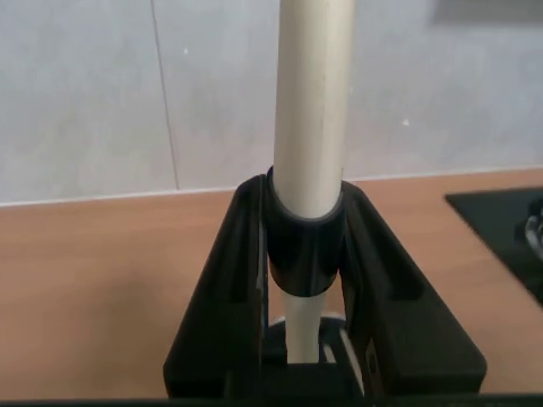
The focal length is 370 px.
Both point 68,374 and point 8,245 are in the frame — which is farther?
point 8,245

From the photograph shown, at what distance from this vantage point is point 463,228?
66.1 cm

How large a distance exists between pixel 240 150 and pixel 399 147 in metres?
0.317

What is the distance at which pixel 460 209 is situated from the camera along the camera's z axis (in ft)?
2.260

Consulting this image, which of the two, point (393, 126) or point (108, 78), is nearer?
point (108, 78)

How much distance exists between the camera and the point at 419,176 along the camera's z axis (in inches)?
31.08

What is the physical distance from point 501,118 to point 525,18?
190mm

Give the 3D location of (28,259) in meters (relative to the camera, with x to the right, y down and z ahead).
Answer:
(-0.339, 0.078, 0.508)

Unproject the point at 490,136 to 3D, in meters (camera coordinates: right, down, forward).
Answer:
(0.454, -0.140, 0.753)

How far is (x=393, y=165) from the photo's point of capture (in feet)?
2.458

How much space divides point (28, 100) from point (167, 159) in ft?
0.709

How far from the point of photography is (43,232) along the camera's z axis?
549mm

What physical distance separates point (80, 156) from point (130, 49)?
202 millimetres

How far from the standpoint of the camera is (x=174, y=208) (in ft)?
2.048

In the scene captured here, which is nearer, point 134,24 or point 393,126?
point 134,24

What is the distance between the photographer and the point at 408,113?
0.672 metres

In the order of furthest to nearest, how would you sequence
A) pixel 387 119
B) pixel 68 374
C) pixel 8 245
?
pixel 387 119
pixel 8 245
pixel 68 374

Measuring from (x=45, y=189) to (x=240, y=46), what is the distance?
0.405 metres

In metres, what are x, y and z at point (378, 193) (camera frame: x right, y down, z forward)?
(0.210, -0.019, 0.717)

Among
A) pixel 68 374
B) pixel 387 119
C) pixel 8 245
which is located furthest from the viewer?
pixel 387 119

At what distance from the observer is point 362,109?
64.7 cm

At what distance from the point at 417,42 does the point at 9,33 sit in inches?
23.10

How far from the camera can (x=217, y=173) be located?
26.47 inches
